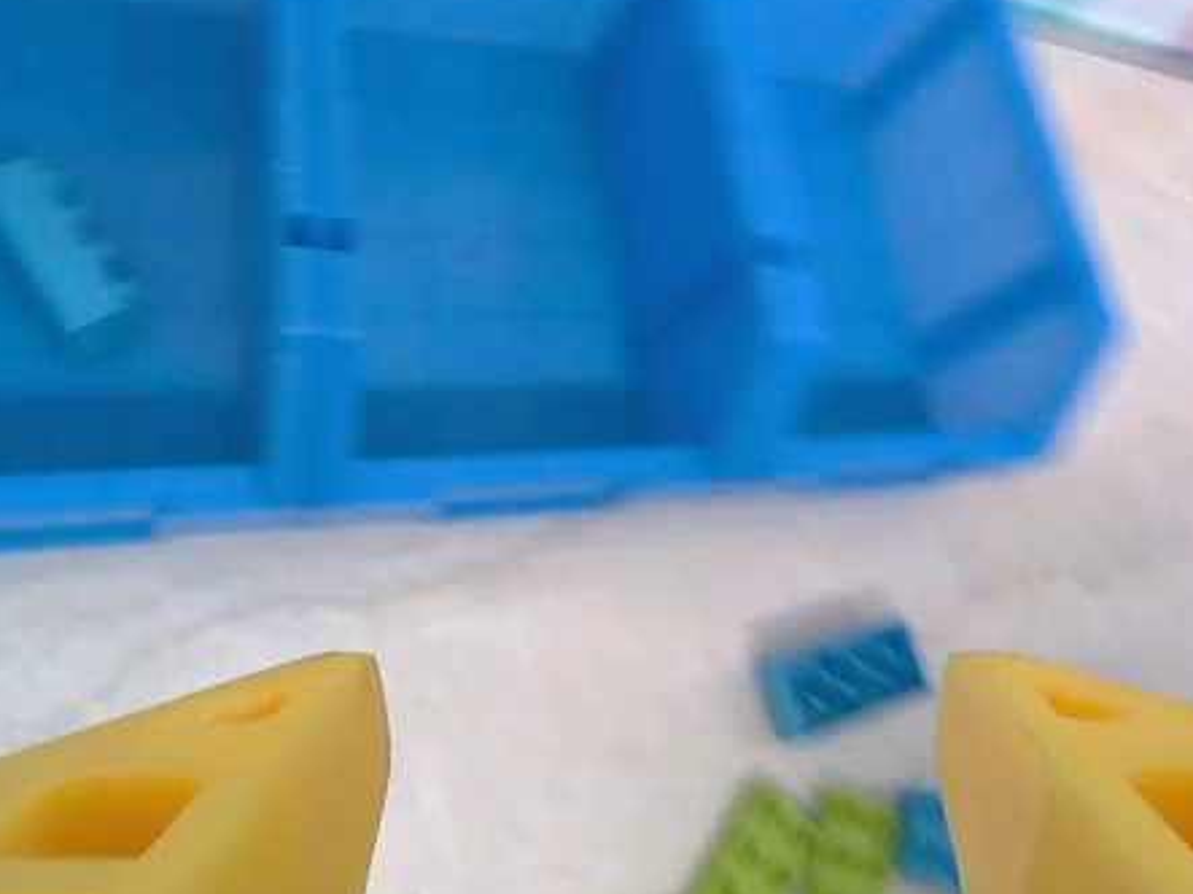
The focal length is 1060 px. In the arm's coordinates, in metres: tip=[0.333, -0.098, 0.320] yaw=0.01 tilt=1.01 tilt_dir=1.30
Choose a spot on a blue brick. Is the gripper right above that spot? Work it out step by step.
Blue brick: pixel (825, 682)
Where the gripper would land: (278, 829)
Offset right in the picture: about 0.193 m
Offset up in the picture: about 0.053 m
Picture right, in the arm's axes = (cos(yaw), sin(yaw)) = (cos(0.01), sin(0.01)) = (1.000, 0.010)
Picture up, in the arm's axes = (-sin(yaw), cos(yaw)) = (-0.010, 1.000)
Move = offset right * picture right + offset up * picture up = 0.193 * (1.000, 0.010) + 0.053 * (-0.010, 1.000) = (0.192, 0.055) m
Target = tip + move = (0.333, -0.098) + (0.192, 0.055) = (0.525, -0.043) m
Length of the move = sqrt(0.192^2 + 0.055^2) = 0.200 m
Lined up (within 0.02 m)? 0.200 >= 0.02, so no
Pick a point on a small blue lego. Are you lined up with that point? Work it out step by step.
Small blue lego: pixel (922, 844)
Where the gripper would land: (278, 829)
Offset right in the picture: about 0.234 m
Offset up in the picture: about -0.003 m
Picture right, in the arm's axes = (cos(yaw), sin(yaw)) = (cos(0.01), sin(0.01)) = (1.000, 0.010)
Picture up, in the arm's axes = (-sin(yaw), cos(yaw)) = (-0.010, 1.000)
Move = offset right * picture right + offset up * picture up = 0.234 * (1.000, 0.010) + (-0.003) * (-0.010, 1.000) = (0.234, -0.001) m
Target = tip + move = (0.333, -0.098) + (0.234, -0.001) = (0.567, -0.099) m
Length of the move = sqrt(0.234^2 + (-0.001)^2) = 0.234 m
Lined up (within 0.02 m)? 0.234 >= 0.02, so no
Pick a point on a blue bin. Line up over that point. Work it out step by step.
Blue bin: pixel (526, 176)
Where the gripper would land: (278, 829)
Offset right in the picture: about 0.064 m
Offset up in the picture: about 0.261 m
Picture right, in the arm's axes = (cos(yaw), sin(yaw)) = (cos(0.01), sin(0.01)) = (1.000, 0.010)
Picture up, in the arm's axes = (-sin(yaw), cos(yaw)) = (-0.010, 1.000)
Move = offset right * picture right + offset up * picture up = 0.064 * (1.000, 0.010) + 0.261 * (-0.010, 1.000) = (0.061, 0.262) m
Target = tip + move = (0.333, -0.098) + (0.061, 0.262) = (0.394, 0.164) m
Length of the move = sqrt(0.061^2 + 0.262^2) = 0.269 m
Lined up before moving (within 0.02 m)? 0.269 >= 0.02, so no
